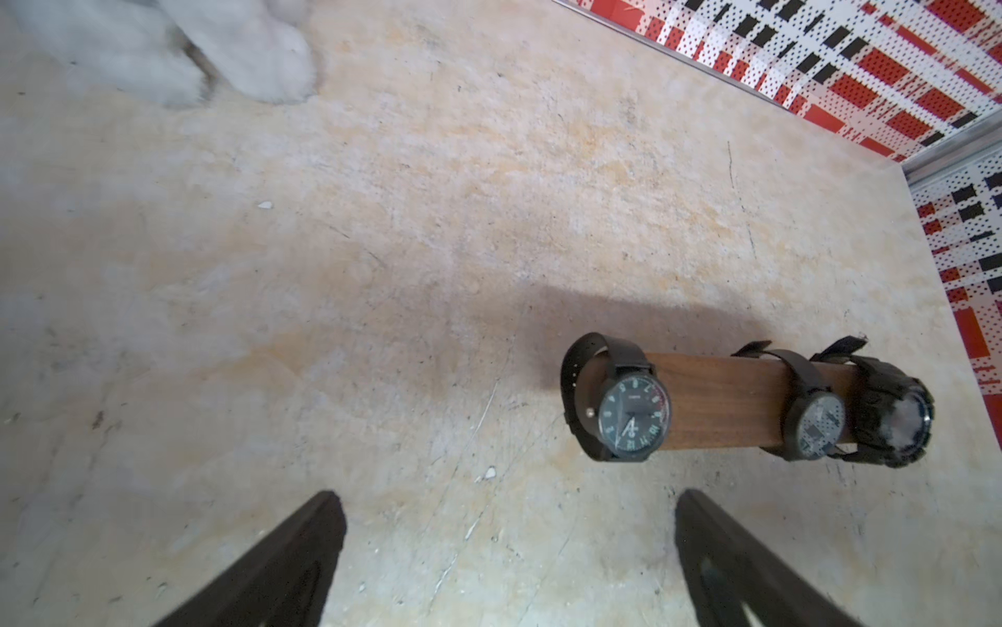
the black-strapped watch at (x=621, y=423) depth value:
171 mm
the black-strapped watch at (x=621, y=423) est. width:
62 mm
